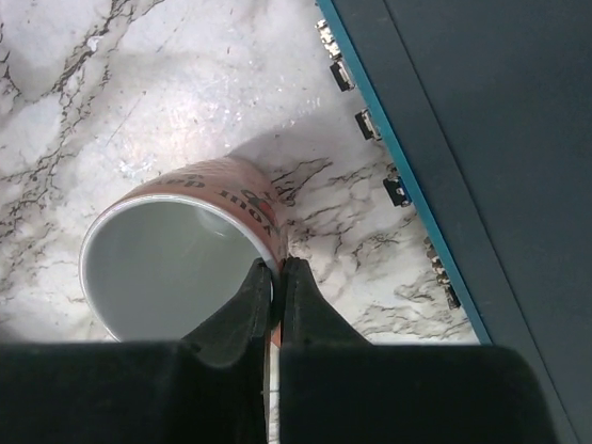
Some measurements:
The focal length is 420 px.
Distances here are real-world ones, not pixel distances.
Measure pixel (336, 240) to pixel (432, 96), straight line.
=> About 9 cm.
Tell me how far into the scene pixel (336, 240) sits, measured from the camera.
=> About 22 cm.
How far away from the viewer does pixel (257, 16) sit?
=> About 19 cm.
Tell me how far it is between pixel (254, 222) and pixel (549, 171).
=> About 11 cm.
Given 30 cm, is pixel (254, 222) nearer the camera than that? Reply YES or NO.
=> YES.
